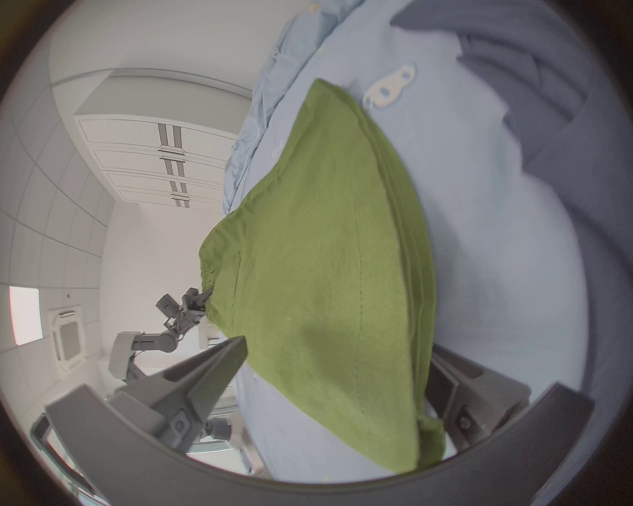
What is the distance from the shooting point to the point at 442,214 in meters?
0.061

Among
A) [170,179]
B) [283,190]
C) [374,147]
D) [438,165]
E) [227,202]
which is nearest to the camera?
[438,165]

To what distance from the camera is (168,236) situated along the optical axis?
2.356 metres

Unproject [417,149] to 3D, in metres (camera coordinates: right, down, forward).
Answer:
(0.052, -0.053, 0.071)

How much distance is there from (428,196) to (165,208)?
3014 mm

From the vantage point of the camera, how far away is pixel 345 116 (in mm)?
108

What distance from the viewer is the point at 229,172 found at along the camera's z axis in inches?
29.69

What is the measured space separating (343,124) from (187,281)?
12.143 feet

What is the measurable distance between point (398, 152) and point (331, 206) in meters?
0.051

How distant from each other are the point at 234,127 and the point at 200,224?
6.642 feet

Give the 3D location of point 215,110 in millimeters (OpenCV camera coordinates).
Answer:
(-751, -1077, 928)

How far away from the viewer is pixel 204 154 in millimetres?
1144

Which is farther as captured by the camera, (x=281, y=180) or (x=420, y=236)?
(x=281, y=180)

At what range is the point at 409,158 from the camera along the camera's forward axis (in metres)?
0.075

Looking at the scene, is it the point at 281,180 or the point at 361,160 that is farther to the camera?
the point at 281,180

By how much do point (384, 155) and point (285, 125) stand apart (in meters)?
0.267

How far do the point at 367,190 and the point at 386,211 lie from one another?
0.019 meters

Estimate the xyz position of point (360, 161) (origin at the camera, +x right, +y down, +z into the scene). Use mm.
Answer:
(27, -55, 92)

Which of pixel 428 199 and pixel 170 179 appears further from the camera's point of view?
pixel 170 179

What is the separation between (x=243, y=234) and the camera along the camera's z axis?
291 mm

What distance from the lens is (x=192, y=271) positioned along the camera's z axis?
281.5cm

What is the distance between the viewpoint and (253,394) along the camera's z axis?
0.278 m

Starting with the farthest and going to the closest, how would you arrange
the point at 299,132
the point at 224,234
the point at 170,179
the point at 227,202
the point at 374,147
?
the point at 170,179
the point at 227,202
the point at 224,234
the point at 299,132
the point at 374,147
